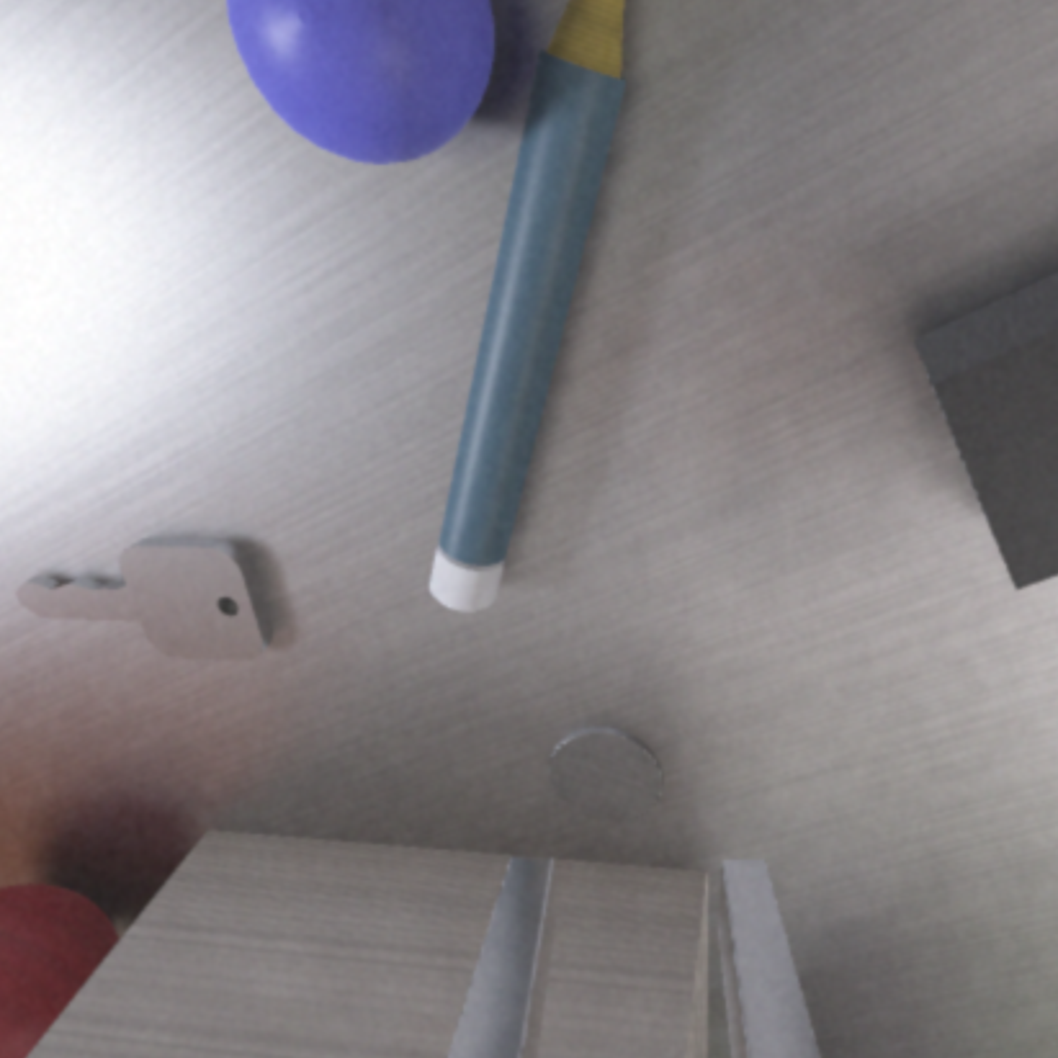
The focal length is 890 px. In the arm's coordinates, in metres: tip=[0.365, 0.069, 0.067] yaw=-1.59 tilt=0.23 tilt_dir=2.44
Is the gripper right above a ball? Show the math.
Ball: at (366, 60)
Going straight down, the gripper lands at: (684, 663)
Gap right in the picture ≈ -0.034 m
Gap up in the picture ≈ 0.088 m
Picture right, in the arm's axes = (cos(yaw), sin(yaw)) = (cos(-1.59), sin(-1.59)) = (-0.019, -1.000)
Picture up, in the arm's axes = (-sin(yaw), cos(yaw)) = (1.000, -0.019)
Move = gap right · picture right + gap up · picture up = -0.034 · (-0.019, -1.000) + 0.088 · (1.000, -0.019) = (0.089, 0.032) m
New position = tip + move = (0.365, 0.069) + (0.089, 0.032) = (0.454, 0.101) m
Length of the move = √(0.089² + 0.032²) = 0.095 m
Lined up (within 0.02 m)? 0.095 ≥ 0.02, so no
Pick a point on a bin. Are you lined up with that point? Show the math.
Bin: at (341, 1041)
Going straight down, the gripper lands at: (684, 663)
Gap right in the picture ≈ -0.051 m
Gap up in the picture ≈ -0.053 m
Picture right, in the arm's axes = (cos(yaw), sin(yaw)) = (cos(-1.59), sin(-1.59)) = (-0.019, -1.000)
Picture up, in the arm's axes = (-sin(yaw), cos(yaw)) = (1.000, -0.019)
Move = gap right · picture right + gap up · picture up = -0.051 · (-0.019, -1.000) + (-0.053) · (1.000, -0.019) = (-0.052, 0.052) m
New position = tip + move = (0.365, 0.069) + (-0.052, 0.052) = (0.313, 0.121) m
Length of the move = √((-0.052)² + 0.052²) = 0.074 m
Lined up (within 0.02 m)? 0.074 ≥ 0.02, so no
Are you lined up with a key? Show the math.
Key: at (171, 598)
Going straight down, the gripper lands at: (684, 663)
Gap right in the picture ≈ -0.092 m
Gap up in the picture ≈ 0.005 m
Picture right, in the arm's axes = (cos(yaw), sin(yaw)) = (cos(-1.59), sin(-1.59)) = (-0.019, -1.000)
Picture up, in the arm's axes = (-sin(yaw), cos(yaw)) = (1.000, -0.019)
Move = gap right · picture right + gap up · picture up = -0.092 · (-0.019, -1.000) + 0.005 · (1.000, -0.019) = (0.007, 0.092) m
New position = tip + move = (0.365, 0.069) + (0.007, 0.092) = (0.372, 0.161) m
Length of the move = √(0.007² + 0.092²) = 0.092 m
Lined up (within 0.02 m)? 0.092 ≥ 0.02, so no
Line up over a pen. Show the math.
Pen: at (531, 289)
Going straight down, the gripper lands at: (684, 663)
Gap right in the picture ≈ -0.021 m
Gap up in the picture ≈ 0.063 m
Picture right, in the arm's axes = (cos(yaw), sin(yaw)) = (cos(-1.59), sin(-1.59)) = (-0.019, -1.000)
Picture up, in the arm's axes = (-sin(yaw), cos(yaw)) = (1.000, -0.019)
Move = gap right · picture right + gap up · picture up = -0.021 · (-0.019, -1.000) + 0.063 · (1.000, -0.019) = (0.063, 0.020) m
New position = tip + move = (0.365, 0.069) + (0.063, 0.020) = (0.428, 0.089) m
Length of the move = √(0.063² + 0.020²) = 0.066 m
Already lined up (within 0.02 m)? 0.066 ≥ 0.02, so no
